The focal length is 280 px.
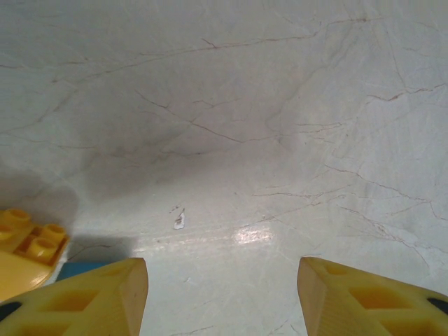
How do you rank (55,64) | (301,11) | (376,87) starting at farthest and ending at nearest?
(376,87), (301,11), (55,64)

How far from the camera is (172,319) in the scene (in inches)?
6.20

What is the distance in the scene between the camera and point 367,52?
16.7cm

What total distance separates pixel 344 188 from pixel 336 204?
1.2 cm

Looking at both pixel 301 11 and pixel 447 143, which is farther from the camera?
pixel 447 143

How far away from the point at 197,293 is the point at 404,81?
18.9 cm

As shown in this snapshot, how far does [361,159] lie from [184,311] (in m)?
0.146

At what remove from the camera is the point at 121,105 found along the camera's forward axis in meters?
0.130

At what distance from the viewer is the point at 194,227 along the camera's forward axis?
0.498ft

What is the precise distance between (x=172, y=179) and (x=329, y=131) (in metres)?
0.100

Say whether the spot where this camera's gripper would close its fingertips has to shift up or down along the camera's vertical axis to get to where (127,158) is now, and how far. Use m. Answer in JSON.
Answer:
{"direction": "up", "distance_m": 0.040}

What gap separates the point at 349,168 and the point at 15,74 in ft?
0.611

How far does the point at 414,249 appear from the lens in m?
0.211

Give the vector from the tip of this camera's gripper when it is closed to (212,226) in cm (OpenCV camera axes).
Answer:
(-0.5, -0.3, 6.2)

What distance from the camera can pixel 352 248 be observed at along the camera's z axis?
0.191 metres

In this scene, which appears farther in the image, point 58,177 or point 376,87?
point 376,87

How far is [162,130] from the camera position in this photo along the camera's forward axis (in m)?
0.138

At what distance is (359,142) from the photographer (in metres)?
0.177

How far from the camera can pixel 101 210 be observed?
13.5 centimetres

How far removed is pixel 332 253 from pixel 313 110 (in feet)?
0.321

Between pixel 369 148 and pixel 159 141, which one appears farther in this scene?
pixel 369 148

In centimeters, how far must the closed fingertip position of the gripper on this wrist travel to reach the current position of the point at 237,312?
9.5

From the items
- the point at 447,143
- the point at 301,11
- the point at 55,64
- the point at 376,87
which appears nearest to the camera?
the point at 55,64

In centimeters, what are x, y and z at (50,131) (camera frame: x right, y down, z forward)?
(-7.6, -1.7, 12.3)

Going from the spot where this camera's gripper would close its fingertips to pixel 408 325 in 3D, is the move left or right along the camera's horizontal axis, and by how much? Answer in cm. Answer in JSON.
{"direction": "right", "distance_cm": 3.9}

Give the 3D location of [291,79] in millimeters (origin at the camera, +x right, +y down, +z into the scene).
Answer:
(40, -51, 155)

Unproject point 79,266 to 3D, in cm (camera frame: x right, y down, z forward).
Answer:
(-6.6, 4.6, 12.8)
